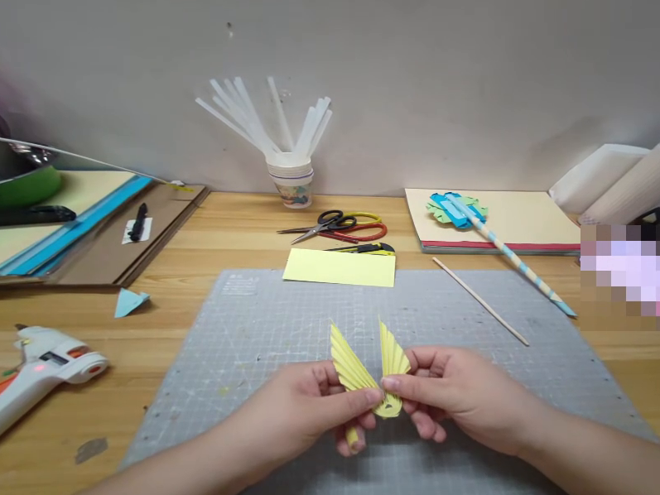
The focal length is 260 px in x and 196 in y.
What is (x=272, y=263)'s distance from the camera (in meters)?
0.386

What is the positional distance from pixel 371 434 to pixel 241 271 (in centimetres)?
28.3

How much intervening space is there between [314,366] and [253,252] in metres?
0.255

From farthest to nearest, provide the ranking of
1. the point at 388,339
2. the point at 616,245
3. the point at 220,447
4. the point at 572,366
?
the point at 616,245 > the point at 572,366 > the point at 388,339 > the point at 220,447

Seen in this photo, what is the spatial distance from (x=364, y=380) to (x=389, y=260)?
210 mm

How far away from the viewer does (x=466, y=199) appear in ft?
1.458

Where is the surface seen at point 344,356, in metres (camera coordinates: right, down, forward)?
(0.012, 0.119, 0.206)

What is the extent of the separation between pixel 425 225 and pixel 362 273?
169mm

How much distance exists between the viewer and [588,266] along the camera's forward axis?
1.106 ft

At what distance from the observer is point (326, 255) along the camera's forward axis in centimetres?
37.0

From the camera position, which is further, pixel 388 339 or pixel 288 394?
pixel 388 339

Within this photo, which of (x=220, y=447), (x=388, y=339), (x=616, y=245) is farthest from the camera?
(x=616, y=245)

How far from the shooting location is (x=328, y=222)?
1.480ft

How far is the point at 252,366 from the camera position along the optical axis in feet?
0.862

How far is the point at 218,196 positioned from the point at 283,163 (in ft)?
0.617

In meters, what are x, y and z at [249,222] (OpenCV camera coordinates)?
(-0.133, -0.054, 0.476)

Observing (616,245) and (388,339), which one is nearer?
(388,339)

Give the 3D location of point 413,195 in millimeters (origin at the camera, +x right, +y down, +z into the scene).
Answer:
(162, -132, 501)

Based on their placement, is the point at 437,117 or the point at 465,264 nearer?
the point at 465,264

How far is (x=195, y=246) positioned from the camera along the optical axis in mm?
426

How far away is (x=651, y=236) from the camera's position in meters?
0.415

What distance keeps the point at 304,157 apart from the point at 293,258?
0.203 metres

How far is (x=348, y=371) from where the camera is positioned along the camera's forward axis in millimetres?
199
